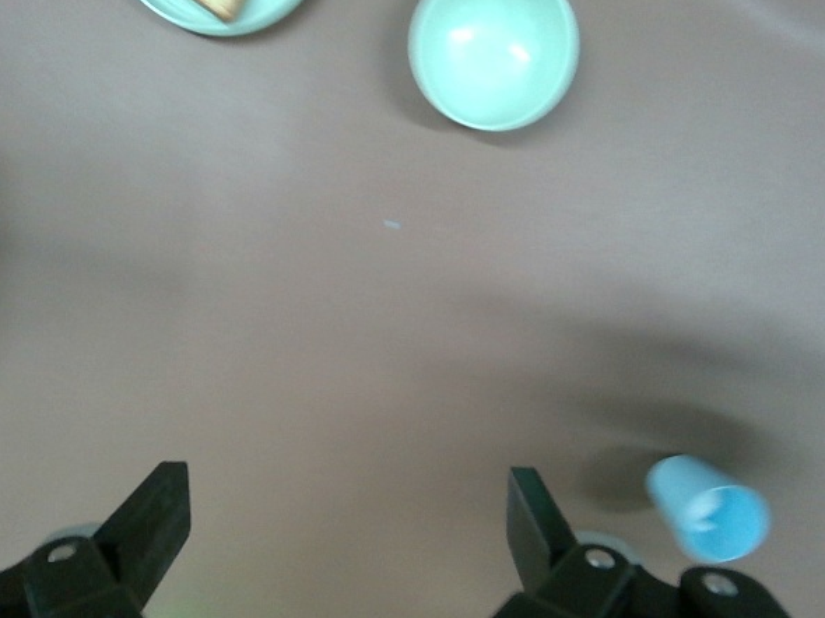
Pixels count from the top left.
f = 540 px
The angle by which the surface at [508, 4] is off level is 33 degrees.
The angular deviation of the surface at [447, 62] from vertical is 71 degrees.
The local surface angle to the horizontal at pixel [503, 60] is 8 degrees.
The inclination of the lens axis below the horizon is 78 degrees.
